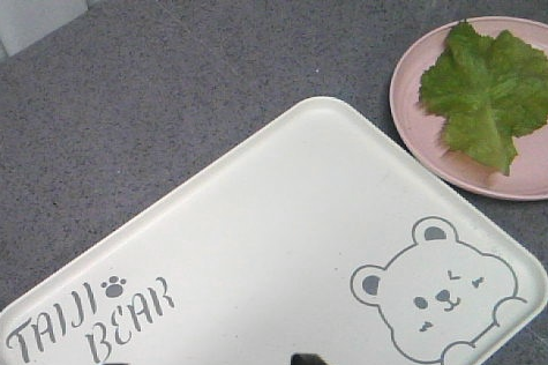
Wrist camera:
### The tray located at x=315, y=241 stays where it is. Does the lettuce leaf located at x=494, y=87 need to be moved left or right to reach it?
left

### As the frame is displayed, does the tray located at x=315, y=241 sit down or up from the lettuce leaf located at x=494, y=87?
down

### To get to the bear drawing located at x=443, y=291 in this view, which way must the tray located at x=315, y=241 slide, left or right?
right

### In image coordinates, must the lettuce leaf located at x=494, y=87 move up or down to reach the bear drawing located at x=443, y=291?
down

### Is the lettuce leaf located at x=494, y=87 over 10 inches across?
no

